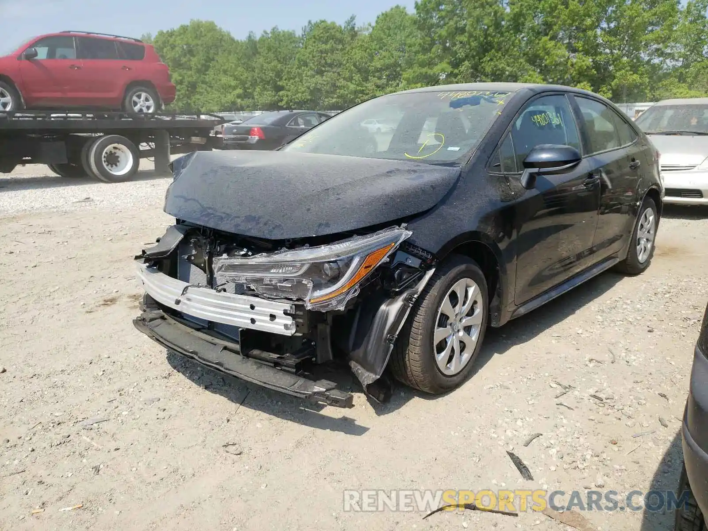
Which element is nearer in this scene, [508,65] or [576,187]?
[576,187]

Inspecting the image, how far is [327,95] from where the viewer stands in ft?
174

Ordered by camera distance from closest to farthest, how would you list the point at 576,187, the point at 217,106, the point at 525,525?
1. the point at 525,525
2. the point at 576,187
3. the point at 217,106

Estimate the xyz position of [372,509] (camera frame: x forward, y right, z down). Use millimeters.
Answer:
(2316, 77, 1020)

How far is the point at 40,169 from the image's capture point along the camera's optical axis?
14773 millimetres

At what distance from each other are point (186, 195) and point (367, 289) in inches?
47.4

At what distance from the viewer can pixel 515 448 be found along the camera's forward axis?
2.67 m

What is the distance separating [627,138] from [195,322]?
3.97 m

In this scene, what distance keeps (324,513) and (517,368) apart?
5.48 feet

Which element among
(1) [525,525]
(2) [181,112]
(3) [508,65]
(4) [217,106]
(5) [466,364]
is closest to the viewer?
(1) [525,525]

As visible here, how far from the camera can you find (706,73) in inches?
1505

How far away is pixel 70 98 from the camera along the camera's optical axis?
12375 mm

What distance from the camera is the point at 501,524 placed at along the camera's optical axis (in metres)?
2.22

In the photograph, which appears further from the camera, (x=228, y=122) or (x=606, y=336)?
(x=228, y=122)

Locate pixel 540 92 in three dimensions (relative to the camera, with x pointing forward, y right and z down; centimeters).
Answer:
(380, 128, -119)

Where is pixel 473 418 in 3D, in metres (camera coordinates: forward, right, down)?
(2.91, 0.63, 0.80)

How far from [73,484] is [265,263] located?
130 centimetres

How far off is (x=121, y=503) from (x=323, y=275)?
4.26 ft

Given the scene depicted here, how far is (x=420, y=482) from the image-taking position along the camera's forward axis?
244cm

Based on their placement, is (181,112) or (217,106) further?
(217,106)

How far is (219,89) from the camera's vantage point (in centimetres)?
6550

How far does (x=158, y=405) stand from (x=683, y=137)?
8314 millimetres

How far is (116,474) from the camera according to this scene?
2.54 meters
